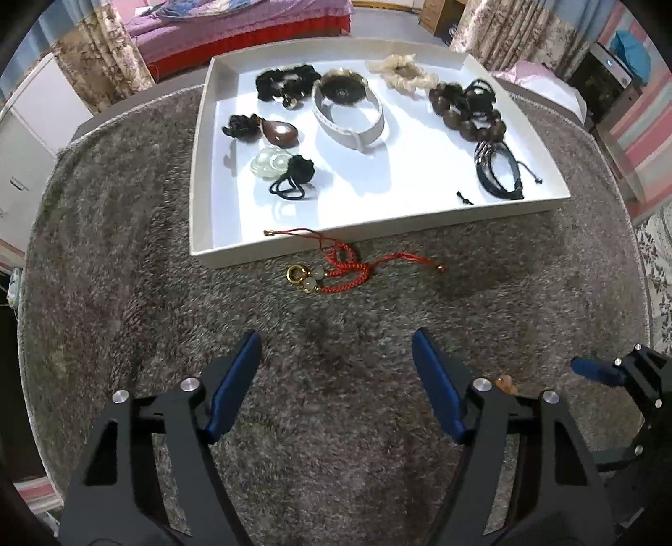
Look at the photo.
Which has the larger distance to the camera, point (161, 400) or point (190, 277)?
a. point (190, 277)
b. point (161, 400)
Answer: a
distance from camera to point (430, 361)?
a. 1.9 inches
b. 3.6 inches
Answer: b
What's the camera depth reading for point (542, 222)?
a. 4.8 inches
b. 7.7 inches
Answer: b
